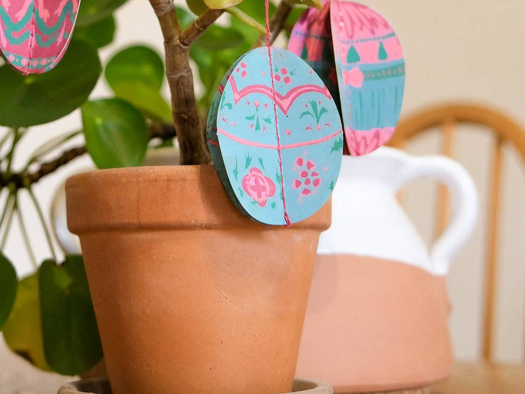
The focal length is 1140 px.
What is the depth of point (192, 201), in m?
0.578
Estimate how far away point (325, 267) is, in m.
0.689
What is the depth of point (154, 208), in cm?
58.3
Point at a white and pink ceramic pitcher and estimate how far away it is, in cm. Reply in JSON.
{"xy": [385, 278], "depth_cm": 69.7}
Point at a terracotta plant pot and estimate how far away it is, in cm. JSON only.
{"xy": [191, 282], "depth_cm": 58.0}
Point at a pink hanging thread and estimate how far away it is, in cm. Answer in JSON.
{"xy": [269, 51], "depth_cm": 59.3}
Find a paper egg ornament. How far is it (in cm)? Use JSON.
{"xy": [257, 137], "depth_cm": 58.1}
